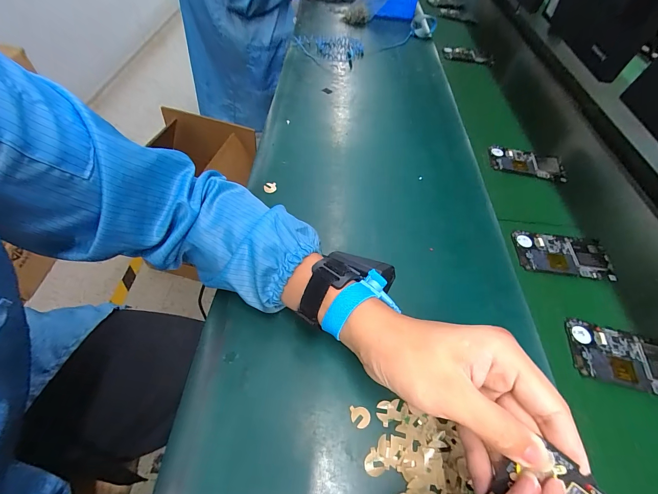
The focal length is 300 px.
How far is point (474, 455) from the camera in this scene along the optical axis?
20.6 cm

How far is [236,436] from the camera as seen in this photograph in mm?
265

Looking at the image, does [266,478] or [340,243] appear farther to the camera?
[340,243]

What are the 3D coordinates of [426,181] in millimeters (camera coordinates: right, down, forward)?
(150, -101, 465)

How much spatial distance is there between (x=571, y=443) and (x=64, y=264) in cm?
143.2

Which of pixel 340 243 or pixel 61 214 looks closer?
pixel 61 214

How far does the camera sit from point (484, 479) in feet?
0.645

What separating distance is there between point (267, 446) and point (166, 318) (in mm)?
346

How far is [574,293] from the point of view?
1.273ft

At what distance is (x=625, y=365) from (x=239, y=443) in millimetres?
402

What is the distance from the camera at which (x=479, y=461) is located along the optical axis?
203 mm

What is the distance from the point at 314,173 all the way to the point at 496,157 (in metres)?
0.326

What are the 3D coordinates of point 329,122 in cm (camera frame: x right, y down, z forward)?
(0.0, -22.4, 54.6)

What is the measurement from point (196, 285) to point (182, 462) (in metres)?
0.937

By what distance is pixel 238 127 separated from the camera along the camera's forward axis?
91.7 cm

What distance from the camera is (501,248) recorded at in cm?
38.5

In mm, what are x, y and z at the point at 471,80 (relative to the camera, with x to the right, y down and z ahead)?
(384, -449, 820)

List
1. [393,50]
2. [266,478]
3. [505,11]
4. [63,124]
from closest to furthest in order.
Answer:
[63,124]
[266,478]
[393,50]
[505,11]

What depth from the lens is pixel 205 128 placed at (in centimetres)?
94.1

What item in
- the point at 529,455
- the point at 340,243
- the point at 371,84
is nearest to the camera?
the point at 529,455

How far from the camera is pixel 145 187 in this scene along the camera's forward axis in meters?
0.273

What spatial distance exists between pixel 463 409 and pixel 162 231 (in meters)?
0.294

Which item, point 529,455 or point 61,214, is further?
point 61,214
